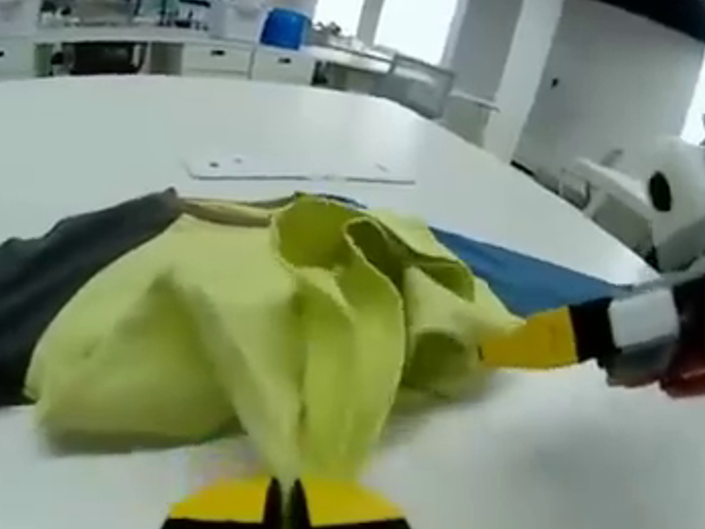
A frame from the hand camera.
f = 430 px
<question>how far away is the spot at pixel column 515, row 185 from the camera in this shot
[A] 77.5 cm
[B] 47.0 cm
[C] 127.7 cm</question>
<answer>A</answer>
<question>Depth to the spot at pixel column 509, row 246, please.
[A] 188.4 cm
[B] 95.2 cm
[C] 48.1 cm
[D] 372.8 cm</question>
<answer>C</answer>
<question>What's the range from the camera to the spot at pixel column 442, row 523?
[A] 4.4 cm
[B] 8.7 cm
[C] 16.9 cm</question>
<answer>C</answer>
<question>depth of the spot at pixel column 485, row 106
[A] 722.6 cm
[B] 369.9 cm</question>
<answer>B</answer>
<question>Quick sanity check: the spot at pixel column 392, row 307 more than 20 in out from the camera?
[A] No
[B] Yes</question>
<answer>A</answer>
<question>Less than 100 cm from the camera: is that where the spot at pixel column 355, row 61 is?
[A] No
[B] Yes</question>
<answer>A</answer>
